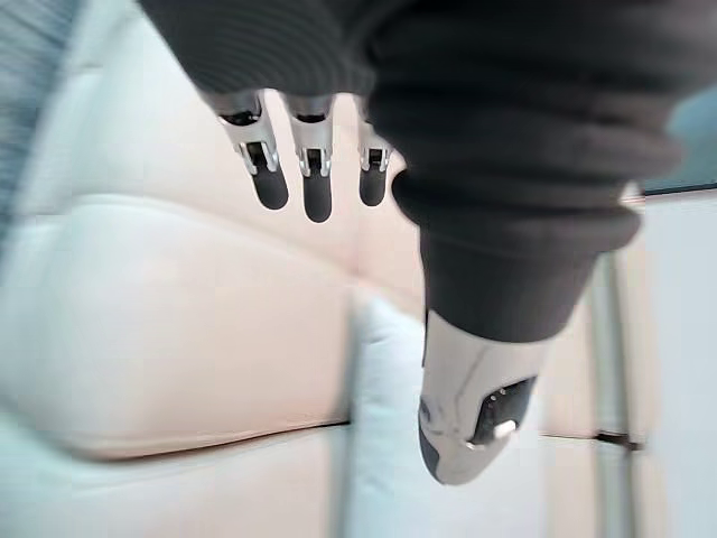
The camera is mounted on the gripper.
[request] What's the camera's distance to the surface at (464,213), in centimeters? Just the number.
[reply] 6.1
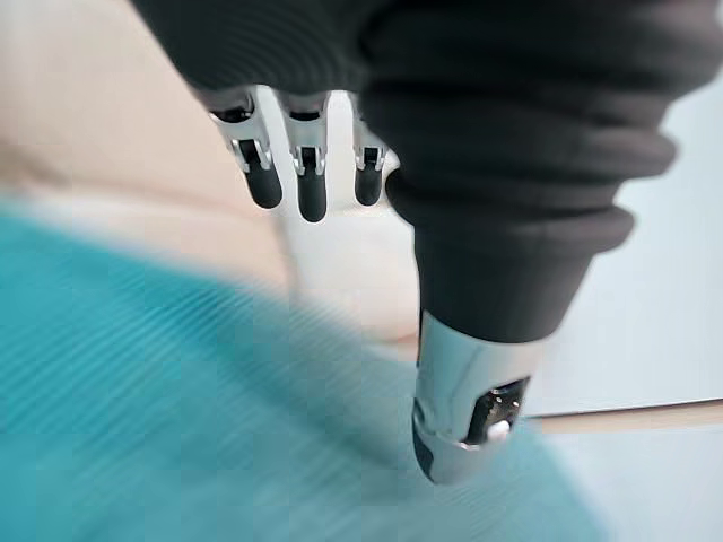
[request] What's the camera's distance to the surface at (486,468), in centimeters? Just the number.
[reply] 11.6
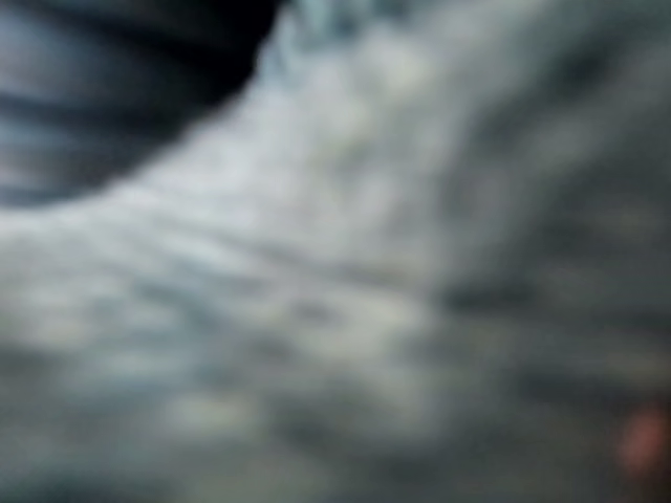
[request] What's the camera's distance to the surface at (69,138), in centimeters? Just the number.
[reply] 7.2
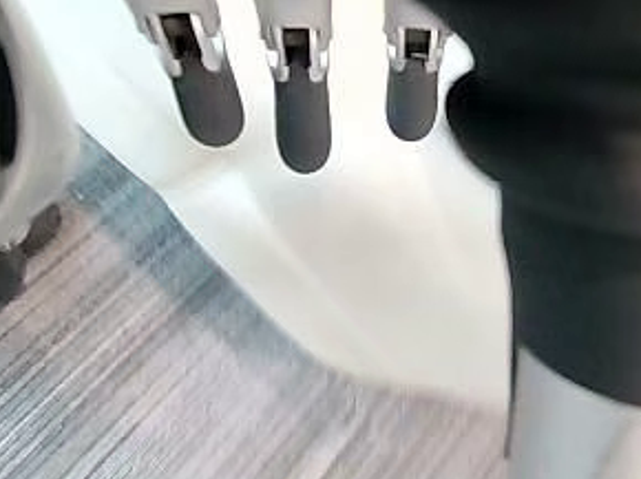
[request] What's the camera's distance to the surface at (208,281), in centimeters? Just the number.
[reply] 60.6
